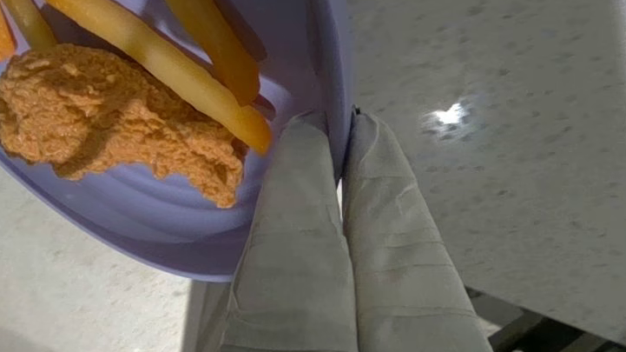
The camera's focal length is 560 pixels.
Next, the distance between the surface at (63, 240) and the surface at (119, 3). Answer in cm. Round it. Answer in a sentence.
The surface at (119, 3) lies at a distance from the surface at (63, 240) of about 20 cm.
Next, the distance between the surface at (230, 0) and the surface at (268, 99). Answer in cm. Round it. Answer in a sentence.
The surface at (268, 99) lies at a distance from the surface at (230, 0) of about 3 cm.
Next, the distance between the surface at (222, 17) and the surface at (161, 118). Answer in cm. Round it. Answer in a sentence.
The surface at (161, 118) lies at a distance from the surface at (222, 17) of about 4 cm.
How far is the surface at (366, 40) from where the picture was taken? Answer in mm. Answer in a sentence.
Measured from the camera, the surface at (366, 40) is 199 mm away.
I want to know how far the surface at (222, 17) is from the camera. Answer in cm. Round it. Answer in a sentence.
From the viewpoint of this photo, the surface at (222, 17) is 15 cm away.
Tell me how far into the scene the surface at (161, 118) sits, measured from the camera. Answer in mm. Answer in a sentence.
The estimated depth of the surface at (161, 118) from the camera is 167 mm.
